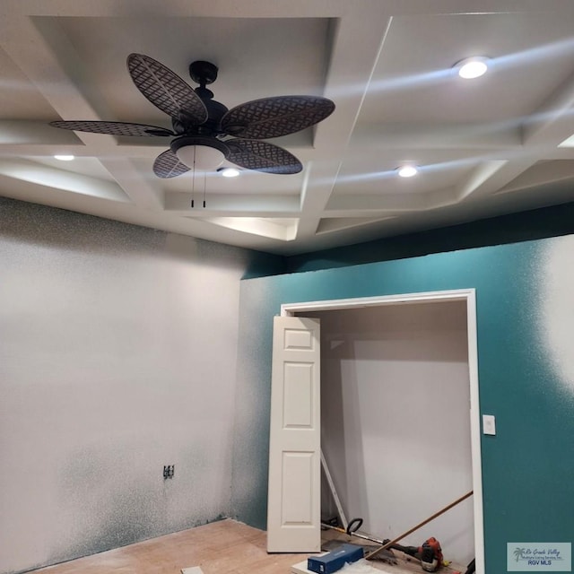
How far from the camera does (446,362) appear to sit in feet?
13.0

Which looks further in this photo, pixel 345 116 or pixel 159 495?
pixel 159 495

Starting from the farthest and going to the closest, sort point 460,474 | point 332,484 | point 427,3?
point 332,484 > point 460,474 > point 427,3

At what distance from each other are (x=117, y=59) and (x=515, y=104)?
6.16 feet

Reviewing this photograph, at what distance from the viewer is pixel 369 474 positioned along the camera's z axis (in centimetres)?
435

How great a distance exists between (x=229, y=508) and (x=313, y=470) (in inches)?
46.5

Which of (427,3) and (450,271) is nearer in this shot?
(427,3)

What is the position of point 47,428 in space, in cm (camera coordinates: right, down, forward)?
(-185, 109, 350)

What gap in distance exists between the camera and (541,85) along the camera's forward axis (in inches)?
81.6

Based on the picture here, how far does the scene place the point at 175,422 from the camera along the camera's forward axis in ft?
14.0

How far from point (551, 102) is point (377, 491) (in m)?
3.53

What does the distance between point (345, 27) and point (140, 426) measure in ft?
11.8

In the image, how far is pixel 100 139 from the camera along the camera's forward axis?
94.7 inches

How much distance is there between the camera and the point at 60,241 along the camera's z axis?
3688mm

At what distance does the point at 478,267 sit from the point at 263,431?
2530 millimetres

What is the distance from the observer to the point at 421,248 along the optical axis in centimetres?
422

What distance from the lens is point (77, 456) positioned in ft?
11.9

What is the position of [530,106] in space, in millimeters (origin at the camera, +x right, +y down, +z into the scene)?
(1211, -899, 2262)

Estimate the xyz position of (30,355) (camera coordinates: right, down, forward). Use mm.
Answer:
(-1955, 524, 3473)

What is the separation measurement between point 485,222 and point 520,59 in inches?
82.7

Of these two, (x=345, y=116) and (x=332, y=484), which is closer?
(x=345, y=116)

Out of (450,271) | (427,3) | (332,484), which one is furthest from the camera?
(332,484)

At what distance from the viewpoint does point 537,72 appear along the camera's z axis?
6.46ft
